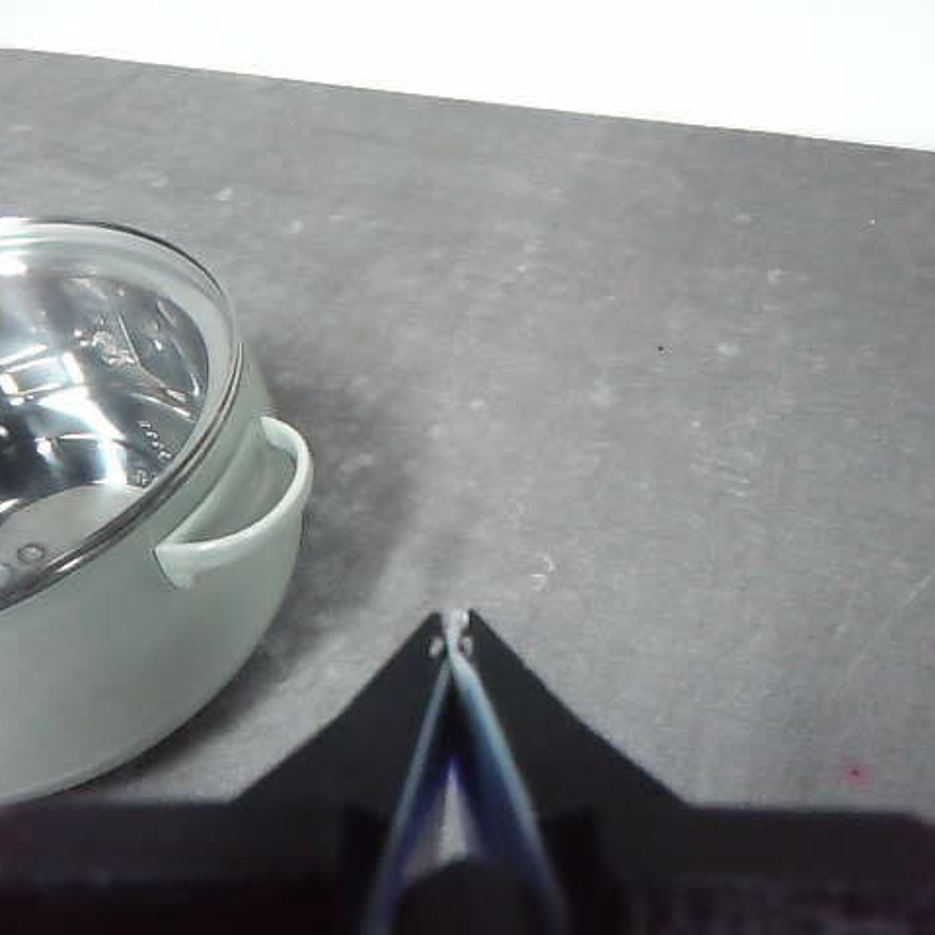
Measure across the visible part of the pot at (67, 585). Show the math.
Real span ~ 25.0 cm
Edges: (64, 221), (64, 789)
Span in the image = 789 - 221 = 568 px
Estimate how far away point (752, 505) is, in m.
0.455
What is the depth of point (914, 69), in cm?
64.1
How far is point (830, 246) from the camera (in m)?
0.599
